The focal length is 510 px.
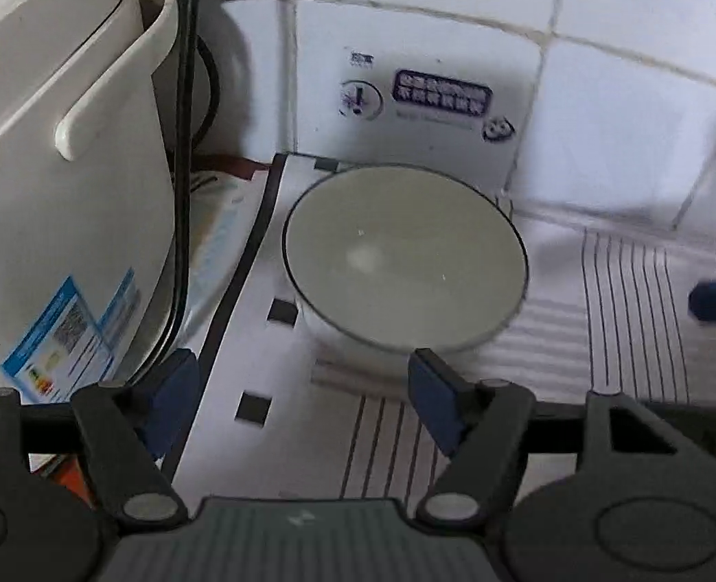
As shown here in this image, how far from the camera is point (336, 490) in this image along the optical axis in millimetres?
228

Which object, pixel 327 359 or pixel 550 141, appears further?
pixel 550 141

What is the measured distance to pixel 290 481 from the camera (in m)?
0.23

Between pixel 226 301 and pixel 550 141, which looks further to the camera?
pixel 550 141

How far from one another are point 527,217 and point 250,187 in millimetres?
188

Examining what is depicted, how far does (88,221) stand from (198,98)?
178mm

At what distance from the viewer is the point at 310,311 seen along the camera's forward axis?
21.5cm

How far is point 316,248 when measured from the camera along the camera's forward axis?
0.24 meters

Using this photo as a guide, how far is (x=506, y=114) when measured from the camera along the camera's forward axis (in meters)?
0.30

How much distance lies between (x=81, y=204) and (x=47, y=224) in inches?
0.72

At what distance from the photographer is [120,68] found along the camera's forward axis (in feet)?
0.52

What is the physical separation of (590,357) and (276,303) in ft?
0.60

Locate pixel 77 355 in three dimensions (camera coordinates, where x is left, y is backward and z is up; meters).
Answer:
(0.114, -0.188, -0.029)

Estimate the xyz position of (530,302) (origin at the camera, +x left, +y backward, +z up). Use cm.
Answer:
(-10.3, -29.6, -0.8)

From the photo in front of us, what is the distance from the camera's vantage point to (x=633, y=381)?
0.27 meters

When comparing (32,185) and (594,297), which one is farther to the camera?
(594,297)

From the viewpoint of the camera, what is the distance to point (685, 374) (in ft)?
0.89
